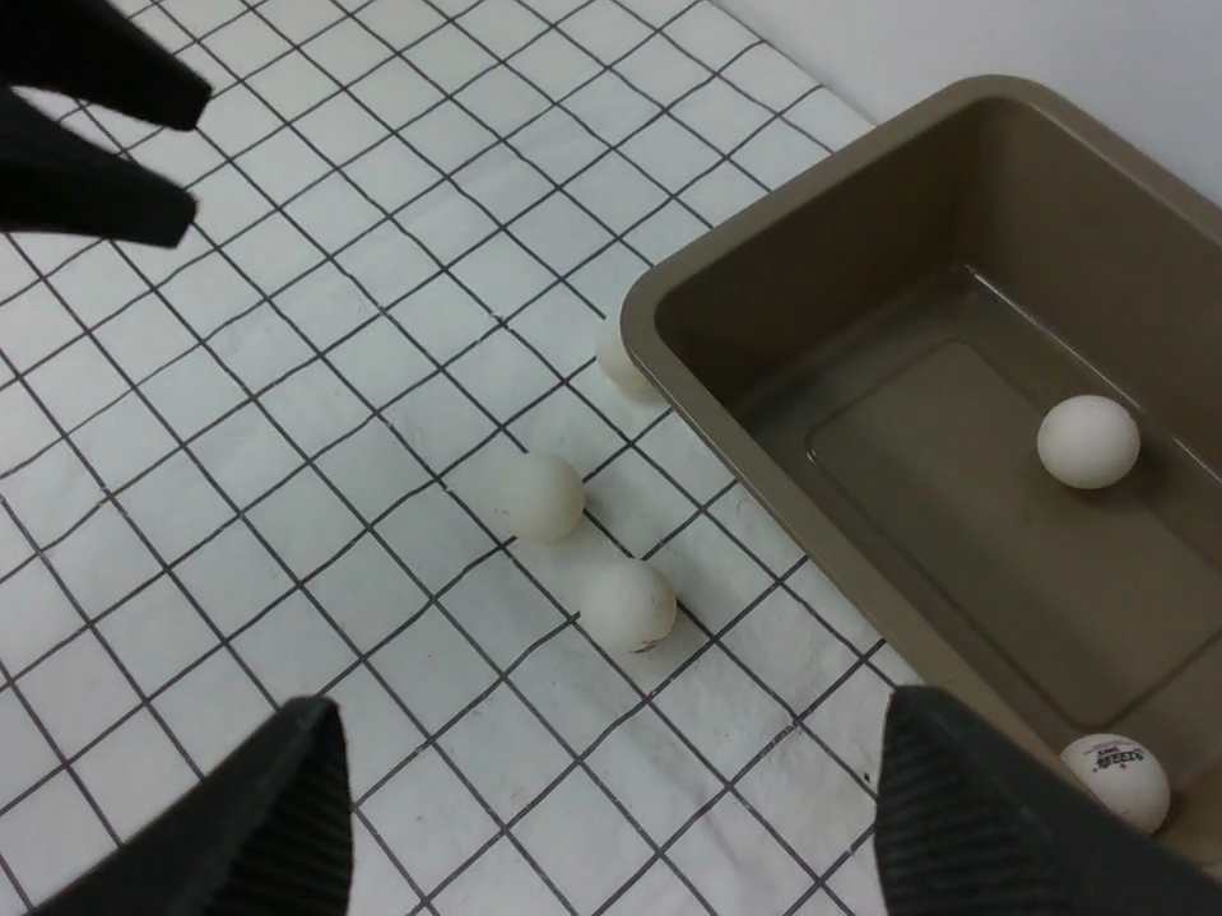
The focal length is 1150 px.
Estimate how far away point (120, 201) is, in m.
0.351
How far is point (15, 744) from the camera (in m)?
0.491
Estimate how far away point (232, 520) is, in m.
0.538
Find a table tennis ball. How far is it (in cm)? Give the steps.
Pixel: (1086, 433)
Edges: (1088, 395), (1088, 488)
Size in the image = 488 - 395 = 93 px
Actual size ~ 4.1 cm
Distance = focal length * actual size / size in the image = 1150 * 4.1 / 93 = 50.7 cm
